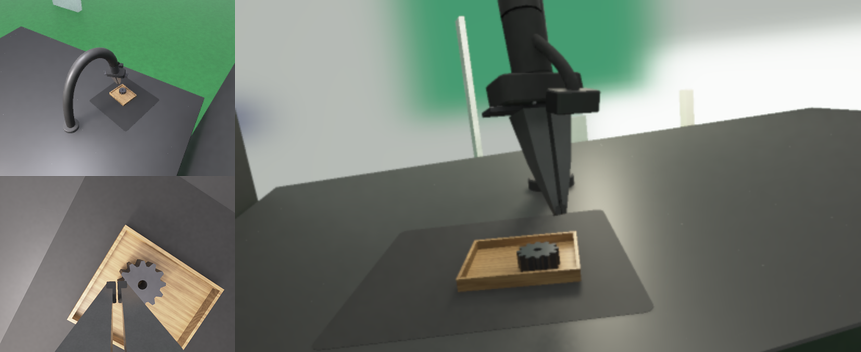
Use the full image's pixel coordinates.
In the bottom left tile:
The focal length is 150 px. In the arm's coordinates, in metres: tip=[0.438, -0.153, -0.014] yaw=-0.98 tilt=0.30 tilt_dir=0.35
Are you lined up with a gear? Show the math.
Gear: pixel (146, 274)
Spot straight below the gripper: (112, 272)
Gap right in the picture ≈ 0.033 m
Gap up in the picture ≈ -0.001 m
Picture right, in the arm's axes = (cos(yaw), sin(yaw)) = (cos(-0.98), sin(-0.98)) = (0.557, -0.830)
Picture up, in the arm's axes = (-sin(yaw), cos(yaw)) = (0.830, 0.557)
Move = gap right × picture right + gap up × picture up = 0.033 × (0.557, -0.830) + (-0.001) × (0.830, 0.557) = (0.018, -0.028) m
New position = tip + move = (0.438, -0.153) + (0.018, -0.028) = (0.456, -0.181) m
Distance to move = √(0.018² + (-0.028)²) = 0.033 m
Lined up (within 0.02 m)? 0.033 ≥ 0.02, so no
